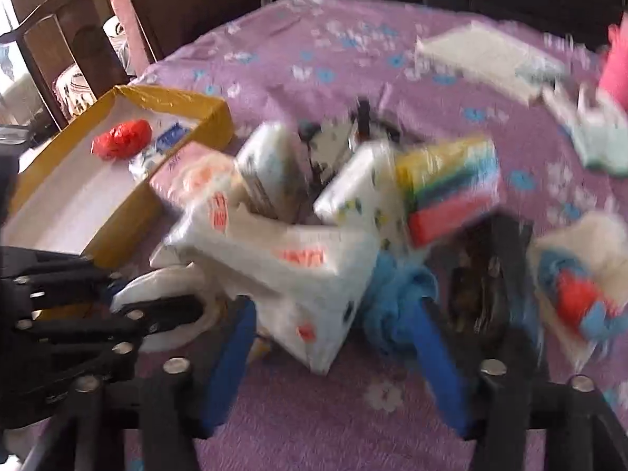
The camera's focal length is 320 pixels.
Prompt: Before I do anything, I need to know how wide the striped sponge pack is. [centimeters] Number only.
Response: 5.2

